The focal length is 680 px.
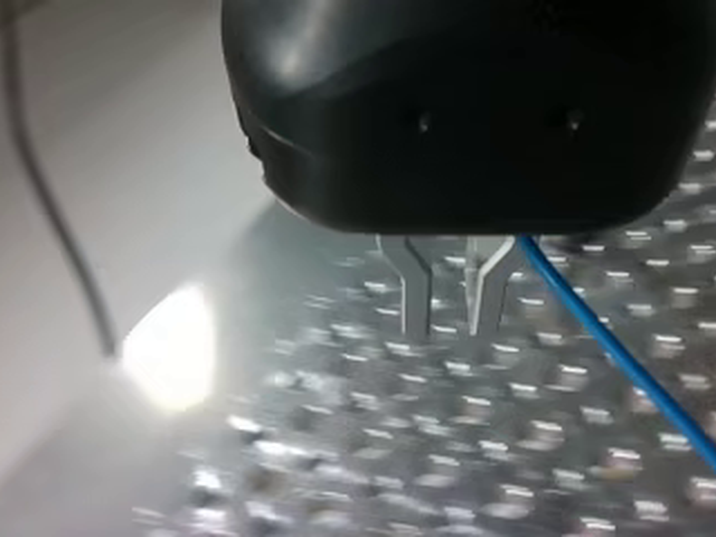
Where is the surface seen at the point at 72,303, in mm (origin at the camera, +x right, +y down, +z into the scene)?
(-101, 12, 248)

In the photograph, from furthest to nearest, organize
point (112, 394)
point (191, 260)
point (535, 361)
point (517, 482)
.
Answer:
1. point (191, 260)
2. point (112, 394)
3. point (535, 361)
4. point (517, 482)

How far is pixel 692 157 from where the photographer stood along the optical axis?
24.0 cm

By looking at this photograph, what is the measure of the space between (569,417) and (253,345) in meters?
0.099

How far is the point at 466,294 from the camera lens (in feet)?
0.692

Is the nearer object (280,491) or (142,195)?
(280,491)

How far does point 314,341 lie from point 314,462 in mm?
42

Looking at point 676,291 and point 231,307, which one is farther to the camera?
point 231,307

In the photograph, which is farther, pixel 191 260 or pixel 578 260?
pixel 191 260

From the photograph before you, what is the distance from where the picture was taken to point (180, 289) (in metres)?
0.242

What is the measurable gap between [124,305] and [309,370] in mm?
78

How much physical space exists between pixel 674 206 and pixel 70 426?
0.670 ft

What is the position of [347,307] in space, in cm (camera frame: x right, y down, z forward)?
(-0.3, 1.3, 22.1)

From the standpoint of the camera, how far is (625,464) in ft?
0.541

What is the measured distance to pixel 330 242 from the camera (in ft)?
0.802

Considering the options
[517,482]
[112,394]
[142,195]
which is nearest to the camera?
[517,482]

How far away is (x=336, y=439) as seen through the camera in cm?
18.6

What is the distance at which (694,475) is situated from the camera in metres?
0.160

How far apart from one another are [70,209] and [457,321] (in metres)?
0.176

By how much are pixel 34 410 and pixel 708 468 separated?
19.2cm

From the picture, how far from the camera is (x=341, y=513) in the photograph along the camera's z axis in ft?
0.559

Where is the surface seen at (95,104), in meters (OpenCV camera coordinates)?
(-0.132, -0.083, 0.357)

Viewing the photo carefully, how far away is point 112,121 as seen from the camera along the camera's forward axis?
0.340 meters
